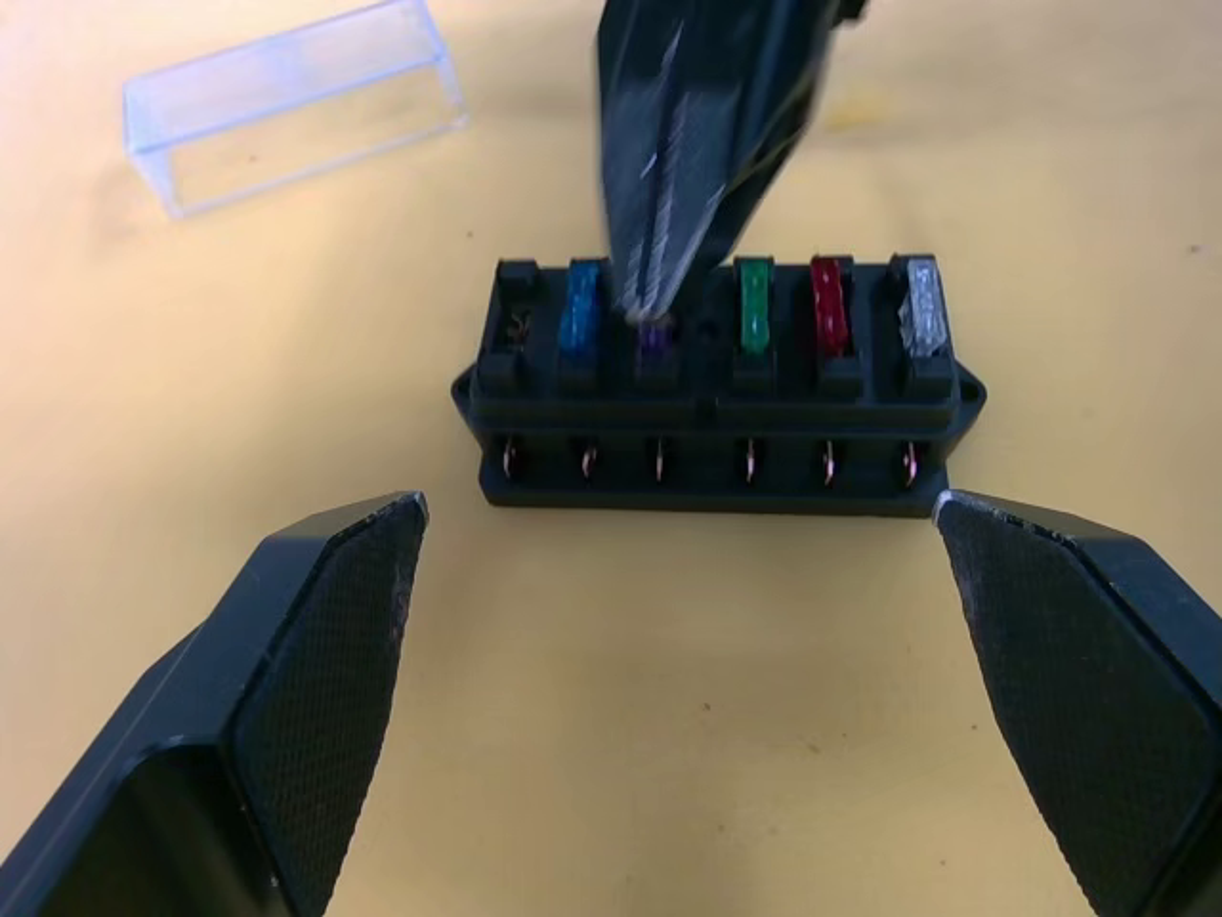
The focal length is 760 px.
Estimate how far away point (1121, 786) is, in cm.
6.5
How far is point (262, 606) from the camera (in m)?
0.07
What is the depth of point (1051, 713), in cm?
7.6
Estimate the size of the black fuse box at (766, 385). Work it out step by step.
True size ≈ 10.7 cm
Edges: (453, 385), (984, 385)
Apparent size = 984 − 453 = 531 px
